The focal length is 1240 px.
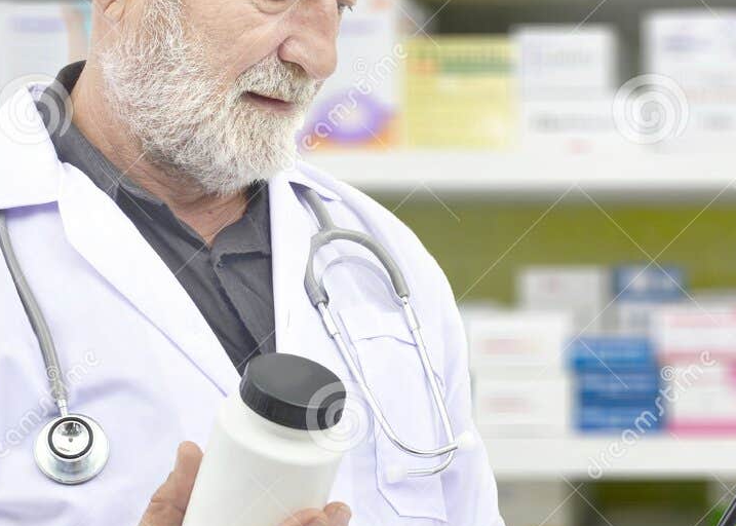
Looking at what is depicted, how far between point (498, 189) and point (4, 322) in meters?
1.18

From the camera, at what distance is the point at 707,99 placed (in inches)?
76.0

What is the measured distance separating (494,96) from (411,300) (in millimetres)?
944

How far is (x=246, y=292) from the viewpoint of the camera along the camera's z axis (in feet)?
3.46

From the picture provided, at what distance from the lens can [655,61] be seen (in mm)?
1955

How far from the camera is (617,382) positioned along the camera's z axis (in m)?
1.95

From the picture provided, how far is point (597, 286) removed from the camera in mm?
2012

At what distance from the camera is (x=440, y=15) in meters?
2.21

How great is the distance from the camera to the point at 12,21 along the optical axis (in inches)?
79.0

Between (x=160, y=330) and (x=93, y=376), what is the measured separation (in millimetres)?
60

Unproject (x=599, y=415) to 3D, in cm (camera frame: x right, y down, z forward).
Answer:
(37, 24, 194)

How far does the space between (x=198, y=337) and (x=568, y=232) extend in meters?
1.39

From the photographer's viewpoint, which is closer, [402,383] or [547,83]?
[402,383]

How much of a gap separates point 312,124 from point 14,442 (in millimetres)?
1110

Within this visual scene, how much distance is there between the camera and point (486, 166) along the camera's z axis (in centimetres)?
191

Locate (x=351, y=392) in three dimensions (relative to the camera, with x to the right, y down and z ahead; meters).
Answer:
(-0.01, 0.11, 1.02)

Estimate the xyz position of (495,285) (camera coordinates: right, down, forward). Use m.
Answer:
(0.23, 0.04, 2.27)

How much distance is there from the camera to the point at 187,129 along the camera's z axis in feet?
3.34

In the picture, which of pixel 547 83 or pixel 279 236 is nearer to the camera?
pixel 279 236

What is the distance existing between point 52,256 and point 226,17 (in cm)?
23

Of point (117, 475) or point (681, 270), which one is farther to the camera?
point (681, 270)
